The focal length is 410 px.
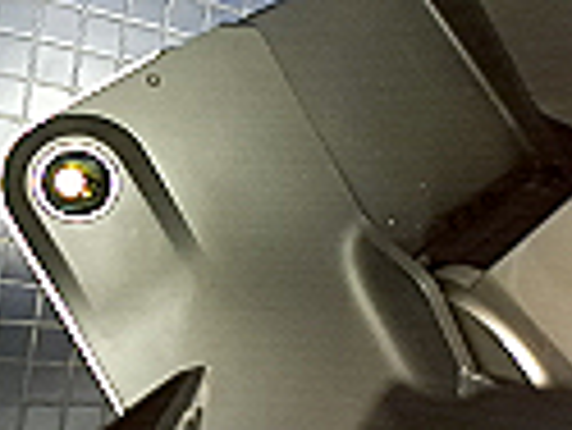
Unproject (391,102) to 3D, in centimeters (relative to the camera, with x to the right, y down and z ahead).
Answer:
(9.7, -10.4, 39.3)

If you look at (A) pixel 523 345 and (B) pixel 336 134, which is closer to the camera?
(A) pixel 523 345

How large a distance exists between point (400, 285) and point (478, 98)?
22.0 cm

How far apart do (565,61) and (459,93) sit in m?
0.101

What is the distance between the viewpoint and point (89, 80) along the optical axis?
54.6 cm

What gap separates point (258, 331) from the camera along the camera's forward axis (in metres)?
0.304

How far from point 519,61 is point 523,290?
0.806 feet

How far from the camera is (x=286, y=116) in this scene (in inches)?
12.93

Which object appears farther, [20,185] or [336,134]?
[336,134]

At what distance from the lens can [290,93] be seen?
0.331 meters

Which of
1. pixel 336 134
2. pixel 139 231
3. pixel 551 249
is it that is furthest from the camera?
pixel 336 134

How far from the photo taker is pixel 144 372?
0.283m

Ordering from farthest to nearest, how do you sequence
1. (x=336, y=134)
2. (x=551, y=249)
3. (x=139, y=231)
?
(x=336, y=134) > (x=139, y=231) > (x=551, y=249)

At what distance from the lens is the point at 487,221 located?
0.378 meters

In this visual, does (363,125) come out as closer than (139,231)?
No

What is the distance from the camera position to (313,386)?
0.307 meters

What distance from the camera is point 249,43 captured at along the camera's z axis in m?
0.328

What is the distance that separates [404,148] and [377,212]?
0.222 feet

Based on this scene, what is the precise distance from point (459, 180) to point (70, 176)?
1.087 feet

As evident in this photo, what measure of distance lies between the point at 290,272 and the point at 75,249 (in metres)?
0.155

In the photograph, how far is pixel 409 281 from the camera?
299mm

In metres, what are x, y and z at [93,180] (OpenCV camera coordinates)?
(-0.132, -0.024, 0.275)

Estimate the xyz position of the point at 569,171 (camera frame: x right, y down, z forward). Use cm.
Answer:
(26.2, -4.0, 39.8)
